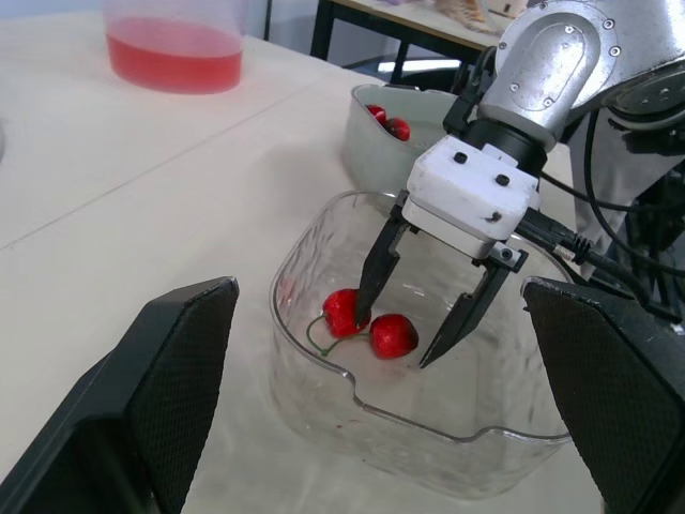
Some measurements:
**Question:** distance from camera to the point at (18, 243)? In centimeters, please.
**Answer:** Approx. 27.8 cm

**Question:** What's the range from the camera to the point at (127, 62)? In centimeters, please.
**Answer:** Approx. 49.0 cm

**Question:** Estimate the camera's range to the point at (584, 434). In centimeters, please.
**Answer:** Approx. 7.5 cm

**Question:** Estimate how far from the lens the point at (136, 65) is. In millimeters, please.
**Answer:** Approx. 489 mm

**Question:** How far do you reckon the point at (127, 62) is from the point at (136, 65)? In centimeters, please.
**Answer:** Approx. 1.2 cm

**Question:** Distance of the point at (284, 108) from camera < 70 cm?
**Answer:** Yep

